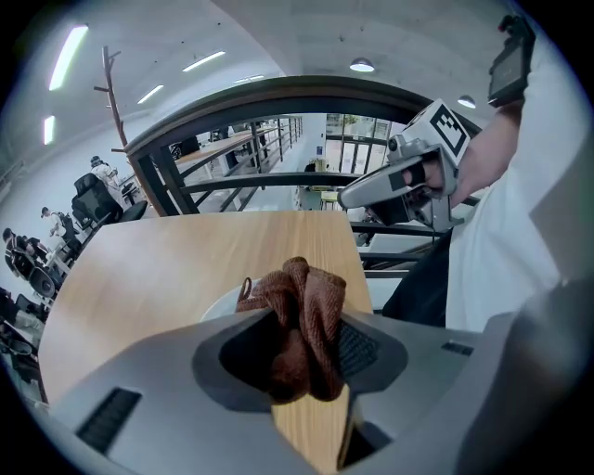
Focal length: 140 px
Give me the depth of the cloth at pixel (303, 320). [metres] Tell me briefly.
It's 0.096 metres away.

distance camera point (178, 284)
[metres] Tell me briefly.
Its depth is about 0.200 metres.

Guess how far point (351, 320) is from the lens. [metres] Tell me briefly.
The depth is 0.081 metres.

